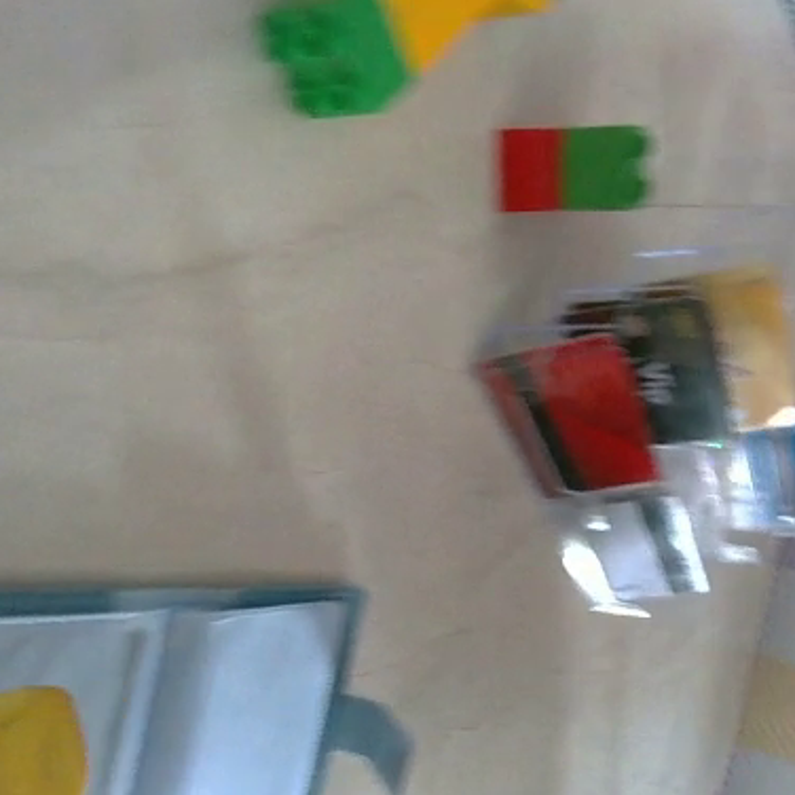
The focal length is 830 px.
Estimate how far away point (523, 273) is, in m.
0.355
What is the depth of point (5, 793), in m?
0.079
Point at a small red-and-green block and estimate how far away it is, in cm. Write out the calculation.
Pixel: (552, 170)
Edges: (500, 169), (643, 169)
Size in the image = 643 - 500 = 143 px
Actual size ≈ 5.6 cm
Depth = focal length × actual size / size in the image = 830 × 5.6 / 143 = 32.5 cm
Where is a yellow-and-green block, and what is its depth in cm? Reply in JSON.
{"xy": [379, 13], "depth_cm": 22.4}
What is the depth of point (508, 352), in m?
0.333
